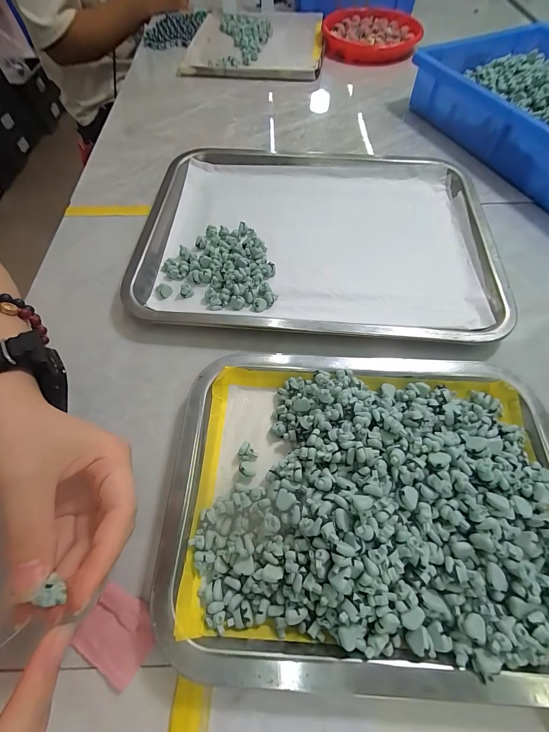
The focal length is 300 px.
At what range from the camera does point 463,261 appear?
0.998ft

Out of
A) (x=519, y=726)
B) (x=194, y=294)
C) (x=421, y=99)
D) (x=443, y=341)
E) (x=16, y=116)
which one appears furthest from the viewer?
(x=16, y=116)

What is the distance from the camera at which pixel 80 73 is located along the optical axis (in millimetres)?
840

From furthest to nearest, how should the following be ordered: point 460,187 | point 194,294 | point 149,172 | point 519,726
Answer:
point 149,172 → point 460,187 → point 194,294 → point 519,726

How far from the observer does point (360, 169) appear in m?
0.370

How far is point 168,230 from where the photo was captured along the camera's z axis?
1.073 ft

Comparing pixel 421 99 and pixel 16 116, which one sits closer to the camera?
pixel 421 99

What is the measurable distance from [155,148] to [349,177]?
27.7 centimetres

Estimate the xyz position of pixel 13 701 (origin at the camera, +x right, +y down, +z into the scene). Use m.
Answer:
(-0.098, 0.126, 0.112)

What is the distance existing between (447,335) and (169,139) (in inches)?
18.73

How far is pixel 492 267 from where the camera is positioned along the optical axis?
0.950 ft

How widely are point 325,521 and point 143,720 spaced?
0.142 meters

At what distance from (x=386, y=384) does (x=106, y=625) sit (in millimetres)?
238

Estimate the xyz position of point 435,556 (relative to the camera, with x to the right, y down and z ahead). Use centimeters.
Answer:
(9.1, 10.8, 16.8)

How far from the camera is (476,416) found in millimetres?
206

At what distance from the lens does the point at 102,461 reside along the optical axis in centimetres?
16.8

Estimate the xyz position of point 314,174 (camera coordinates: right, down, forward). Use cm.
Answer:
(5.1, -24.1, 37.3)

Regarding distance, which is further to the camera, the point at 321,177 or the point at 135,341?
the point at 321,177

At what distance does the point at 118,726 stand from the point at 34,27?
1110mm

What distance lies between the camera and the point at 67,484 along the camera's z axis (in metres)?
0.176

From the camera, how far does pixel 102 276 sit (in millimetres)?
305

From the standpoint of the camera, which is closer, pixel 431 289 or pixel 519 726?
pixel 519 726

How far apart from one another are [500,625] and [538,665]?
26mm
